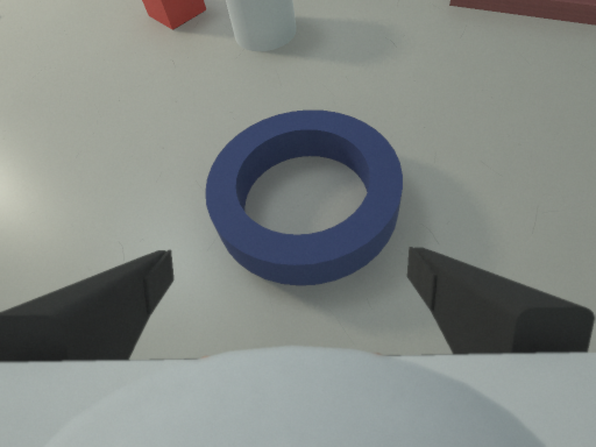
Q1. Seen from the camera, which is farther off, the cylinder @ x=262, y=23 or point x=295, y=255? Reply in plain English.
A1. My answer is the cylinder @ x=262, y=23.

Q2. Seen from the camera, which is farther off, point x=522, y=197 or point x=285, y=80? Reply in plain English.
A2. My answer is point x=285, y=80.

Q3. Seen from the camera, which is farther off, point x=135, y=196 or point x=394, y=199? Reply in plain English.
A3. My answer is point x=135, y=196.

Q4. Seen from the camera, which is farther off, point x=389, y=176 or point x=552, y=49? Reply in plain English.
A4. My answer is point x=552, y=49.

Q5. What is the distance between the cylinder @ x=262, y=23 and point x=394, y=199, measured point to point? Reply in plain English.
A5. ~7.7 inches

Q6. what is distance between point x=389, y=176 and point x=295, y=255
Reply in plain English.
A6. It's about 2.7 inches.

